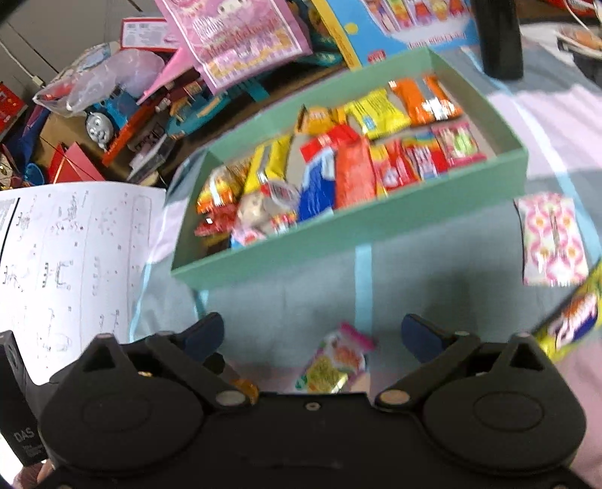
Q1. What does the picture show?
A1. A black gripper is over a cloth-covered surface with a few loose snack packets and a green box full of colourful packets, with toys and clutter behind.

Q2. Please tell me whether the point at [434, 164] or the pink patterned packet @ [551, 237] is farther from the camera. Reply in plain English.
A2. The point at [434, 164].

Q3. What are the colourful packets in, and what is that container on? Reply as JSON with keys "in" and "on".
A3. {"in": "green box", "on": "striped cloth"}

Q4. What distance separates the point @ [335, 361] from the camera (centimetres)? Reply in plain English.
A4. The point @ [335, 361] sits about 20.5 centimeters away.

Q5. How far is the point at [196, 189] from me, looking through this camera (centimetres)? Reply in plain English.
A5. Its depth is about 37.4 centimeters.

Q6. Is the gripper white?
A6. No, it's black.

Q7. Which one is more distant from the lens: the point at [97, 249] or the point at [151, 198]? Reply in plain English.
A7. the point at [151, 198]

